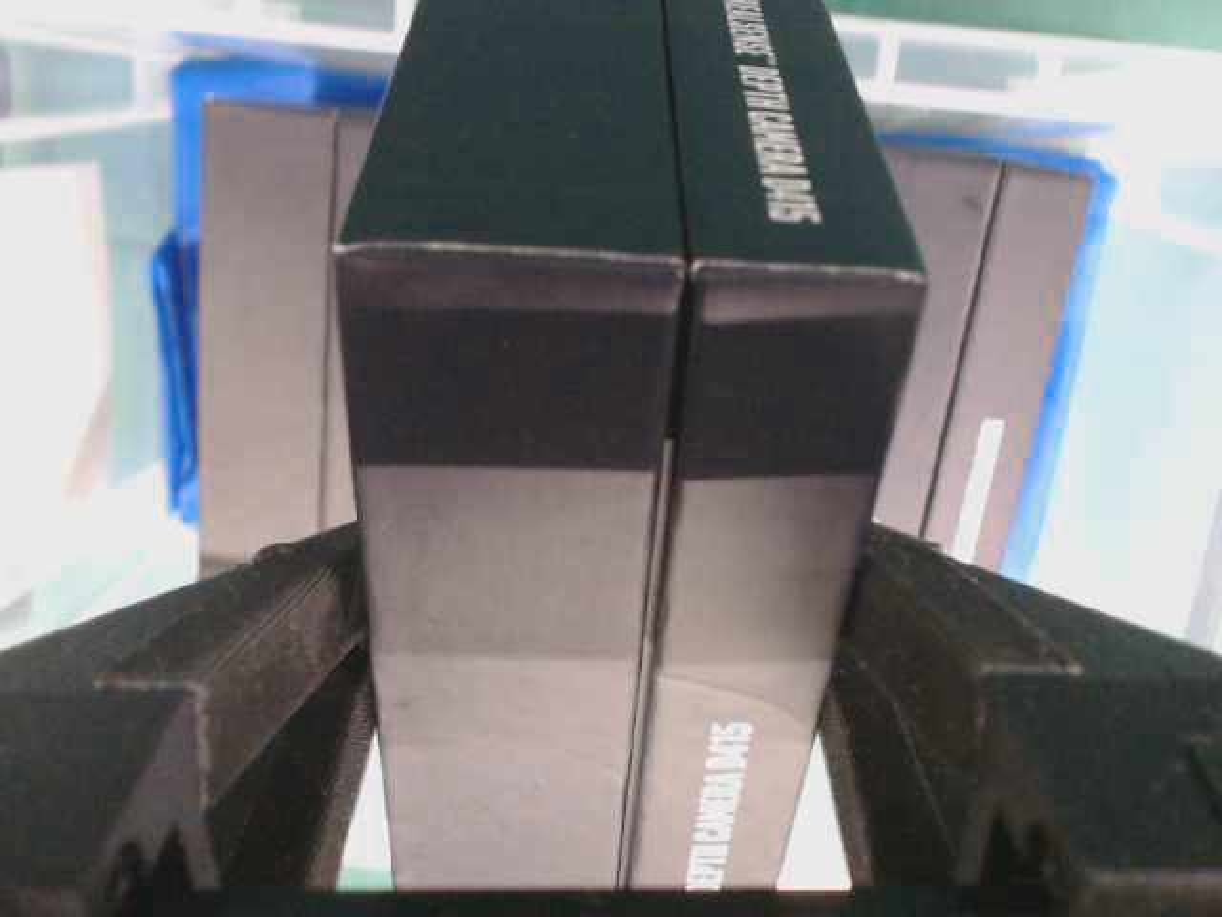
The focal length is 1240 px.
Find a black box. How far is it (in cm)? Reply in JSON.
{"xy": [510, 249], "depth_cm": 9.4}
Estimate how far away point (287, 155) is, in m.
0.28
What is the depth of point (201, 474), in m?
0.30
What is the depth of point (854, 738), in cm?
12.7
